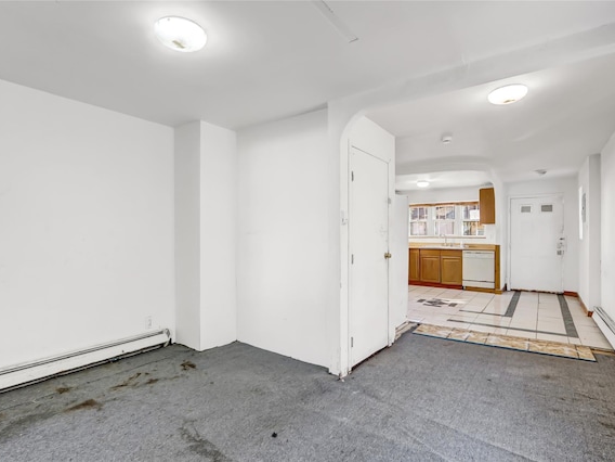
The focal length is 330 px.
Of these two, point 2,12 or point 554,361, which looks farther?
point 554,361

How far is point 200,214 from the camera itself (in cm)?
353

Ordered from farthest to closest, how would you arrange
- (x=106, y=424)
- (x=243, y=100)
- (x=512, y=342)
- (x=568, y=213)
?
(x=568, y=213) > (x=512, y=342) > (x=243, y=100) > (x=106, y=424)

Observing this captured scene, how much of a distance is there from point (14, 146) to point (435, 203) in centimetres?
789

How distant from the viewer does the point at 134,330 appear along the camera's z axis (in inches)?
136

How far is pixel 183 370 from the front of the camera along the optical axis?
302 centimetres

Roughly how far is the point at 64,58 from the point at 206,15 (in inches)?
47.7

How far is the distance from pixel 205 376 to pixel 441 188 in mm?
7078

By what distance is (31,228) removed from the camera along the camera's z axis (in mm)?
2813

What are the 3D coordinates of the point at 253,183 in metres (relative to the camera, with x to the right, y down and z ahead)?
(-0.59, -0.52, 3.67)

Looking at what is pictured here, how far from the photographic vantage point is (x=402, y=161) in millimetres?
5182

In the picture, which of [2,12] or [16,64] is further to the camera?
[16,64]

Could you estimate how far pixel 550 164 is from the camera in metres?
5.39

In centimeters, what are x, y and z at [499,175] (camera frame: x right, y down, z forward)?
(362, -105, 621)

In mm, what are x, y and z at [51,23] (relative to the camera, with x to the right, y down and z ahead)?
(-1450, -1176, 1916)

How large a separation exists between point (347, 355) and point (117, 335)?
226cm

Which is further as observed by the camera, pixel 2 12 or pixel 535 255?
pixel 535 255

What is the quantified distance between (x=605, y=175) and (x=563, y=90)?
90.8 inches

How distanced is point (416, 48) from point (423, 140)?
6.92ft

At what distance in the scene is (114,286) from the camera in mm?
3314

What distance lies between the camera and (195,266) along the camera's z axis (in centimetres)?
357

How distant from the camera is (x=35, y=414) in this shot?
2.30 metres

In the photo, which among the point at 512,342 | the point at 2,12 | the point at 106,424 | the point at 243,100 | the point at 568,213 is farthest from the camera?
the point at 568,213
